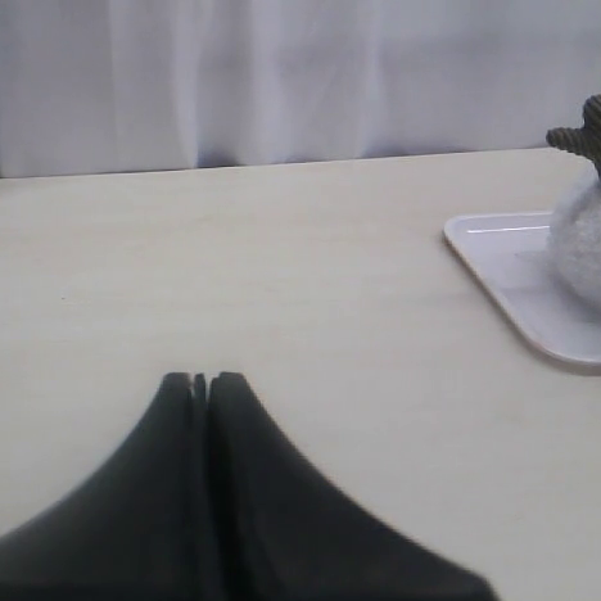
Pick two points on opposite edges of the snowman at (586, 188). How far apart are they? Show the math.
Actual size ≈ 13.6 cm
Edge pixels: (586, 102), (586, 302)
Size in the image = 302 - 102 = 200 px
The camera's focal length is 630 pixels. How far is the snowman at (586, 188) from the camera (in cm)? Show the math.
Depth = focal length * actual size / size in the image = 630 * 13.6 / 200 = 42.8 cm
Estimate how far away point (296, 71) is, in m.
0.650
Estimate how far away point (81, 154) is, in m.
0.683
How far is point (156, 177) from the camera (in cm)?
68.1
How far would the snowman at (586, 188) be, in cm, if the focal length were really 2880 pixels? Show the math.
Depth = focal length * actual size / size in the image = 2880 * 13.6 / 200 = 195.8 cm
